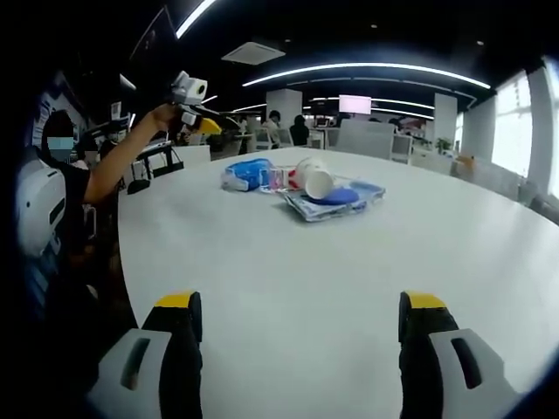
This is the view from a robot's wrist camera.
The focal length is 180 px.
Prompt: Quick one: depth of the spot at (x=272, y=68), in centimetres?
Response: About 375.8 cm.

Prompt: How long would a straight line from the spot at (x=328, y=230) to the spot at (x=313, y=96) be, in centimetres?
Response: The distance is about 616.4 cm.

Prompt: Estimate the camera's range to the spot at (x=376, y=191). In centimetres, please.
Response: 36.9 cm from the camera.

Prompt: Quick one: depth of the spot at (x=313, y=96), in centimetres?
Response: Somewhere near 510.3 cm.

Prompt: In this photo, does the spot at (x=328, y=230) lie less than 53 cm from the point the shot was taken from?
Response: Yes.

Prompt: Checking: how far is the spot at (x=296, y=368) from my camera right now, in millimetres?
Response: Depth: 101 mm.

